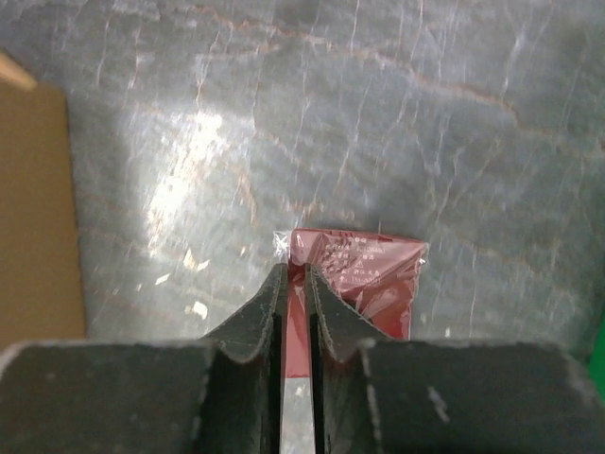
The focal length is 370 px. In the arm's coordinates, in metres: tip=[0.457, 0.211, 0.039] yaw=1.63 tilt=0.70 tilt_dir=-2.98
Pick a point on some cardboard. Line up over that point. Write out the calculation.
Cardboard: pixel (41, 288)
Spot straight below the gripper: (298, 261)
Error right in the picture ≈ -0.107 m
Error up in the picture ≈ -0.008 m
Picture right, in the arm's axes = (cos(yaw), sin(yaw)) = (cos(1.63), sin(1.63)) = (-0.059, 0.998)
Picture up, in the arm's axes = (-sin(yaw), cos(yaw)) = (-0.998, -0.059)
Move = error right × picture right + error up × picture up = -0.107 × (-0.059, 0.998) + (-0.008) × (-0.998, -0.059) = (0.014, -0.106) m
Goal = tip + move = (0.457, 0.211) + (0.014, -0.106) = (0.471, 0.105) m
Distance to move = √(0.014² + (-0.106)²) = 0.107 m
Lined up to begin with (within 0.02 m)? 0.107 ≥ 0.02, so no
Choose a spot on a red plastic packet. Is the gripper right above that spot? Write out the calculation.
Red plastic packet: pixel (371, 269)
Spot straight below the gripper: (298, 261)
Error right in the picture ≈ 0.032 m
Error up in the picture ≈ -0.003 m
Picture right, in the arm's axes = (cos(yaw), sin(yaw)) = (cos(1.63), sin(1.63)) = (-0.059, 0.998)
Picture up, in the arm's axes = (-sin(yaw), cos(yaw)) = (-0.998, -0.059)
Move = error right × picture right + error up × picture up = 0.032 × (-0.059, 0.998) + (-0.003) × (-0.998, -0.059) = (0.001, 0.032) m
Goal = tip + move = (0.457, 0.211) + (0.001, 0.032) = (0.458, 0.243) m
Distance to move = √(0.001² + 0.032²) = 0.032 m
Lined up (within 0.02 m)? 0.032 ≥ 0.02, so no
